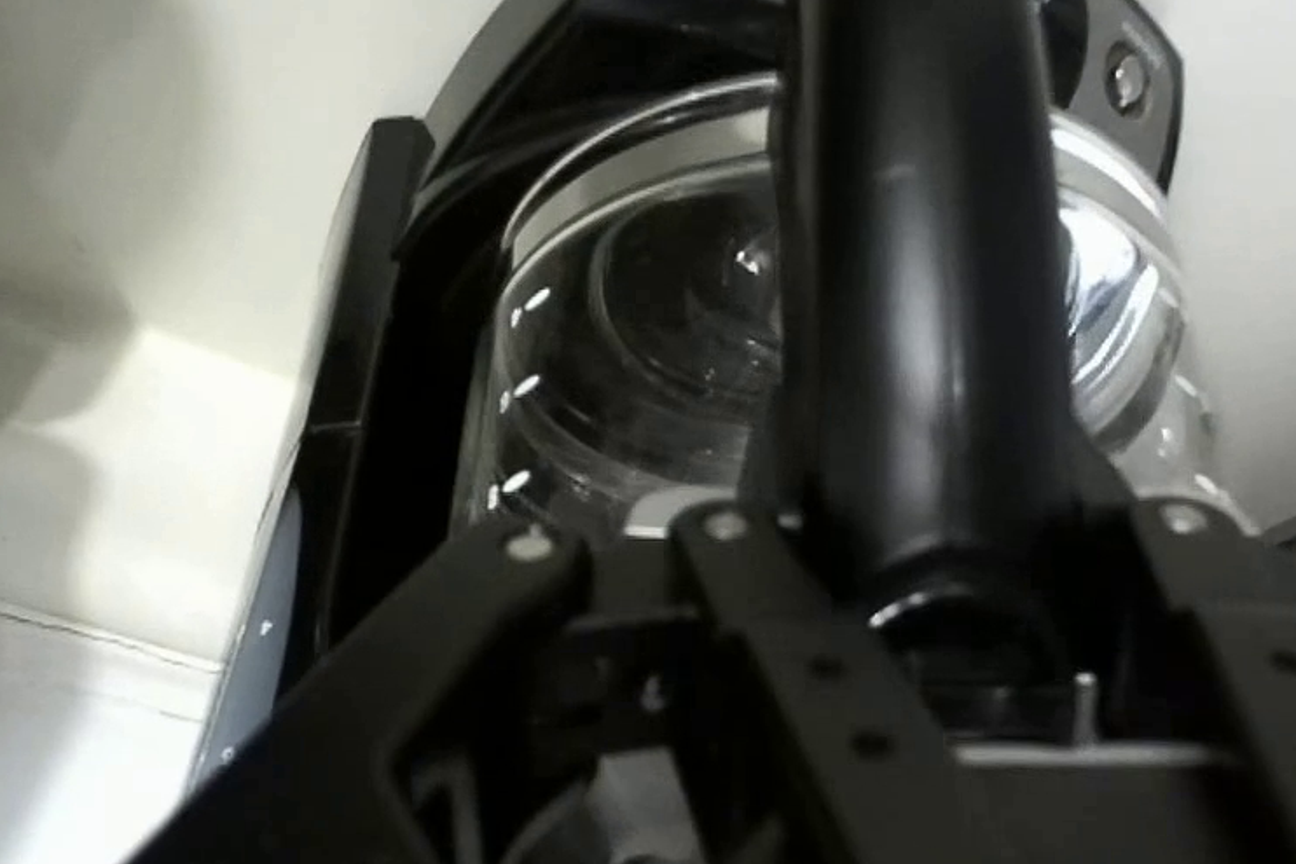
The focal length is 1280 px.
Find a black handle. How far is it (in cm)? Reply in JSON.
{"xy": [923, 428], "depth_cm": 13.5}
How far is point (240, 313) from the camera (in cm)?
39.9
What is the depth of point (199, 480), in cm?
38.9
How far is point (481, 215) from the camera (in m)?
0.292
